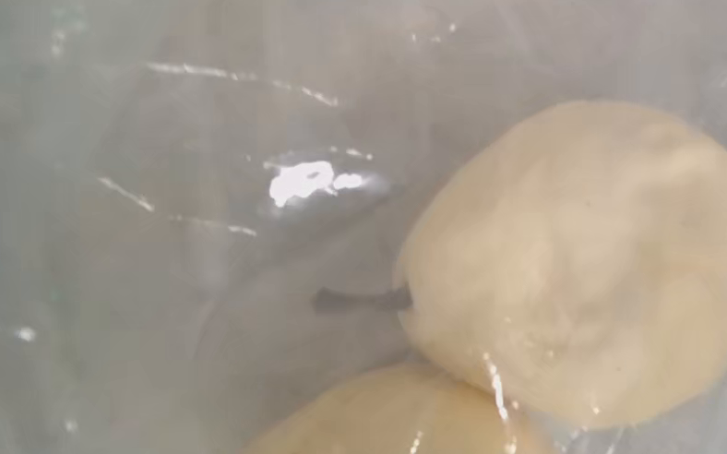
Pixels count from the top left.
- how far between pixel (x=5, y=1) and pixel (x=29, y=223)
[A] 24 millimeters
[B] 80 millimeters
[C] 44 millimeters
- [C] 44 millimeters
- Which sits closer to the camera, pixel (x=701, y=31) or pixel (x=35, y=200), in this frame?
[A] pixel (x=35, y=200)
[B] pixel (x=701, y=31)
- [A] pixel (x=35, y=200)
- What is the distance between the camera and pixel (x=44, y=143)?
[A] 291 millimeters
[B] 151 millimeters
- [B] 151 millimeters
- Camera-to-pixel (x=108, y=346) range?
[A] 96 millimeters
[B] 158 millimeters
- [B] 158 millimeters
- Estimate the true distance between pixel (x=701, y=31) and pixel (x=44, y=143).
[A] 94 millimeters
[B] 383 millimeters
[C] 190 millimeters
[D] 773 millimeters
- [C] 190 millimeters
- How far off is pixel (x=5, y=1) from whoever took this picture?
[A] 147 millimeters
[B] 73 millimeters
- [A] 147 millimeters
